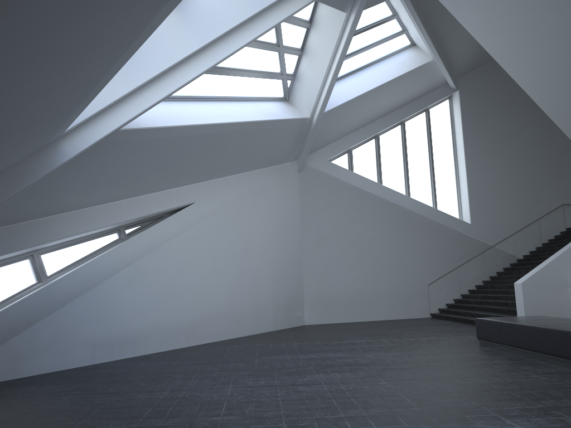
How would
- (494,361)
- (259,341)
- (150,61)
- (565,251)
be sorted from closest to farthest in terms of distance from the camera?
(494,361) → (150,61) → (259,341) → (565,251)

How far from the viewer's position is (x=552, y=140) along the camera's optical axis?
74.9 feet

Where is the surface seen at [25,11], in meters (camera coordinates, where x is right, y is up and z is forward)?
(-1.29, 1.00, 2.44)

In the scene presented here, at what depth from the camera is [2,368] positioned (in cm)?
803

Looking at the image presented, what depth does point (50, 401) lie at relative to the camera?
6368 mm

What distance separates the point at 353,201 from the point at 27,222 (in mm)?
12333

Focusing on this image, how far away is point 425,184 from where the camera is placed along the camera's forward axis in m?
20.9

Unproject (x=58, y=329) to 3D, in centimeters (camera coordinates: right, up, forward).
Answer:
(-412, -209, 899)

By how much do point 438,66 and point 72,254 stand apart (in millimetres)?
15574

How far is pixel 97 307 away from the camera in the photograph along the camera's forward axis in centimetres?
978

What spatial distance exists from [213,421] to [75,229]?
6116 millimetres

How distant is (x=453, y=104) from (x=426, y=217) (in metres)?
5.57

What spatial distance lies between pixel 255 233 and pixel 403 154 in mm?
8573

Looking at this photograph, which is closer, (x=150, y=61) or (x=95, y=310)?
(x=150, y=61)

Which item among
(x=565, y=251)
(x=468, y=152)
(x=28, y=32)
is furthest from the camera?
(x=468, y=152)

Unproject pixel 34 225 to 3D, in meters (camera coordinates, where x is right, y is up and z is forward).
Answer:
(-4.66, -0.21, 9.20)

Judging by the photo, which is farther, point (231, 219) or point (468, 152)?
point (468, 152)

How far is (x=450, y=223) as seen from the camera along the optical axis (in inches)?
798

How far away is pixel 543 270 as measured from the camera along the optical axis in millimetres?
13157

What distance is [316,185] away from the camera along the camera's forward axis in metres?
18.6

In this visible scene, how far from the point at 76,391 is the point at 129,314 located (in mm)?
3563

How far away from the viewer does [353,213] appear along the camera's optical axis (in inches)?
744
